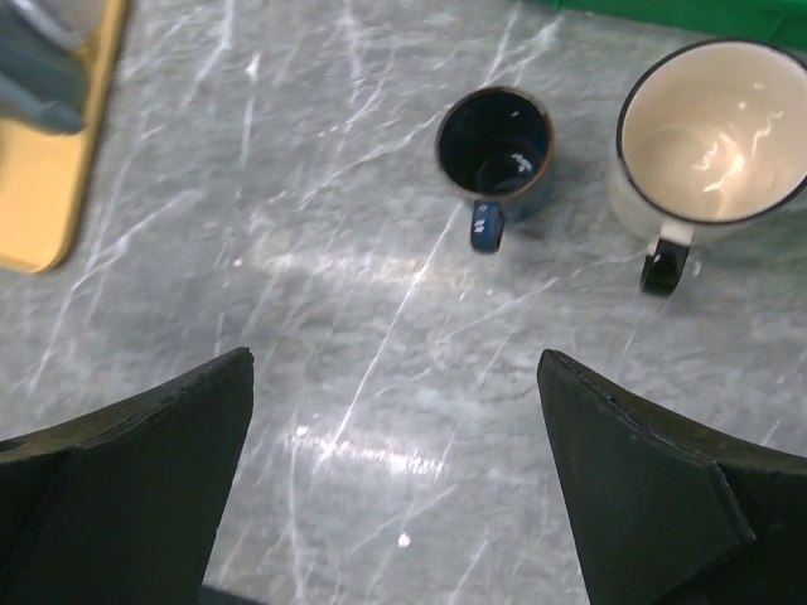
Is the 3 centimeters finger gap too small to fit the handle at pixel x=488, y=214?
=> No.
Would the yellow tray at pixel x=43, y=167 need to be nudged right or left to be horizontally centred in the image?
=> Right.
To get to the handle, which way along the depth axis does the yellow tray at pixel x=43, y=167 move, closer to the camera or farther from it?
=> Closer.
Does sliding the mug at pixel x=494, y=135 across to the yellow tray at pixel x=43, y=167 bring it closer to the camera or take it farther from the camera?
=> Farther.
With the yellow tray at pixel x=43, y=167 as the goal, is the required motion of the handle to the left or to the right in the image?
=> Left.
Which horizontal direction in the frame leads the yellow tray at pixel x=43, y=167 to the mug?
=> Right.
